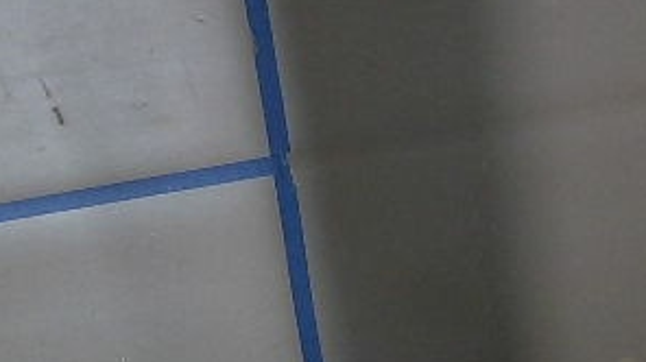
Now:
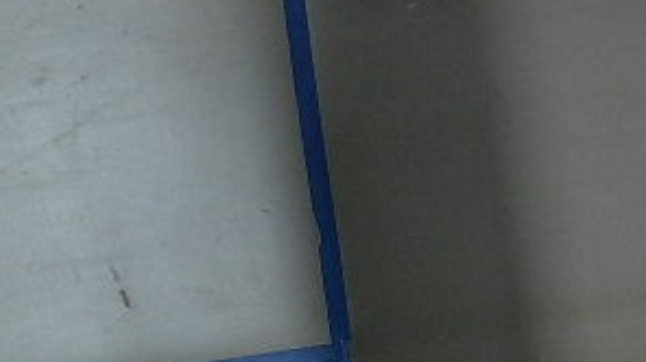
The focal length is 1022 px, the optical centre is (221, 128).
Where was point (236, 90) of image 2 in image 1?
out of view
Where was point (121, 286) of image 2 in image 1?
[53, 103]
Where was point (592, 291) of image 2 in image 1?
[535, 96]
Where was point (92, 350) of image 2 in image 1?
[28, 169]
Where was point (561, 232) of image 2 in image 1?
[504, 35]
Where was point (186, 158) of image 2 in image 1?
out of view
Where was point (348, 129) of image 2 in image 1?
out of view
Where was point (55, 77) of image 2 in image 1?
out of view
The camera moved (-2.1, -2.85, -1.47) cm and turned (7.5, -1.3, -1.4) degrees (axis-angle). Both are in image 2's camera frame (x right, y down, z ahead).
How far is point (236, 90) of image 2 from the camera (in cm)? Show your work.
Match in image 1: out of view, so can't triangulate
Depth by eye ≈ 48.7 cm
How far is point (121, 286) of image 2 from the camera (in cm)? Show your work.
Match in image 1: (53, 103)
Lens distortion: small
Without the rotation = (53, 103) rotated by (-7.5, 1.3, 1.4) degrees = (75, 233)
Shift in y = 233 − 286 = -53 px
Pixels from centre = 233 − 128 = 105 px
Depth = (focal length × move down − pixels from centre × move ahead) ÷ shift = (1022 × (-2.85) − 105 × (-1.47)) ÷ (-53) = (-2912.7 − (-154.35)) ÷ (-53) = -2758.35 ÷ (-53) = 52.0 cm
